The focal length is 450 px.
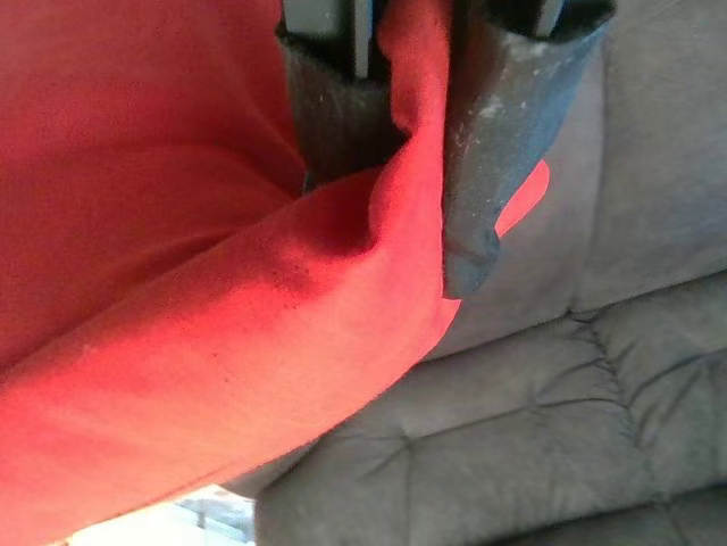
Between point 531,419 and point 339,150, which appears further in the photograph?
point 531,419

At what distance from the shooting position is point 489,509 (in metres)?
0.75

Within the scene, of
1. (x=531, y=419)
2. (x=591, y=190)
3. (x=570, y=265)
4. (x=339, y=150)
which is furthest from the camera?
(x=531, y=419)

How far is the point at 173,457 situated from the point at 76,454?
0.058 ft

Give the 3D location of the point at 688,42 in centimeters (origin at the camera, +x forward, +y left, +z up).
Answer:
(44.5, -32.4, 23.7)

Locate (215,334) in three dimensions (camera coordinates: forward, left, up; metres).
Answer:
(0.065, 0.022, -0.008)

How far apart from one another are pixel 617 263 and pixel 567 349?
0.650ft

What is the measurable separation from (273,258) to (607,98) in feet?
1.75

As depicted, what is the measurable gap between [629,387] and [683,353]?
0.10 metres

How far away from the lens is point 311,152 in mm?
66

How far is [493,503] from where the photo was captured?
2.469ft

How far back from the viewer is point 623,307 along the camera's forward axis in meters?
0.81

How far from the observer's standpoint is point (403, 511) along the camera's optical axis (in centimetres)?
77.4

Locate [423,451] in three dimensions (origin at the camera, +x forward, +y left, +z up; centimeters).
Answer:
(80.0, -10.2, -31.0)

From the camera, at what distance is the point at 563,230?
59.6 centimetres

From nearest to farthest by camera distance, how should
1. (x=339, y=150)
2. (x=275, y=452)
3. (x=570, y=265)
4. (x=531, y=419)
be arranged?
(x=339, y=150) → (x=275, y=452) → (x=570, y=265) → (x=531, y=419)

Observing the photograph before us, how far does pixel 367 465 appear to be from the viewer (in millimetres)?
803

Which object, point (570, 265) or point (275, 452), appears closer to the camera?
point (275, 452)

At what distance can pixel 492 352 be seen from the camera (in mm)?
818

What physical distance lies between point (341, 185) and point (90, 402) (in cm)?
5.7

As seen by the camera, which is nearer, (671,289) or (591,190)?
(591,190)

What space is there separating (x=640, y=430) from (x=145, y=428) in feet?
2.89

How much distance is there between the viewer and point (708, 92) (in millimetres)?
471
